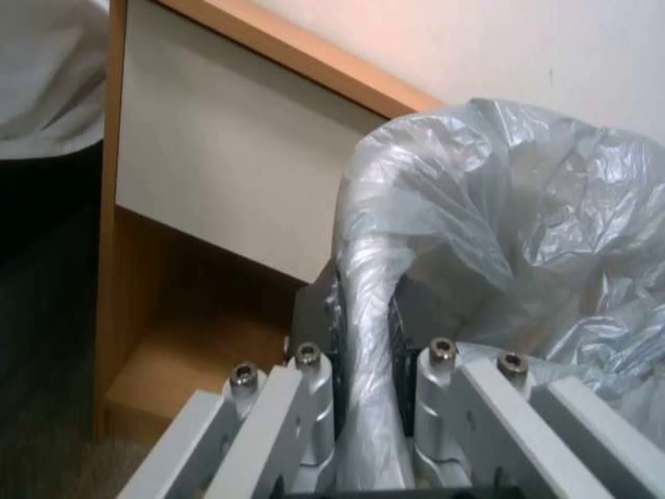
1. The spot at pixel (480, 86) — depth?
The camera is 617 millimetres from the spot at pixel (480, 86).
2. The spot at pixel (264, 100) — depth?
The camera is 302 millimetres from the spot at pixel (264, 100).
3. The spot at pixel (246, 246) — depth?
The camera is 352 millimetres from the spot at pixel (246, 246).
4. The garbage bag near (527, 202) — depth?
The camera is 167 millimetres from the garbage bag near (527, 202).
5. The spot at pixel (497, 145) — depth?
The camera is 159 millimetres from the spot at pixel (497, 145).
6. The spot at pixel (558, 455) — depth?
The camera is 62 millimetres from the spot at pixel (558, 455).
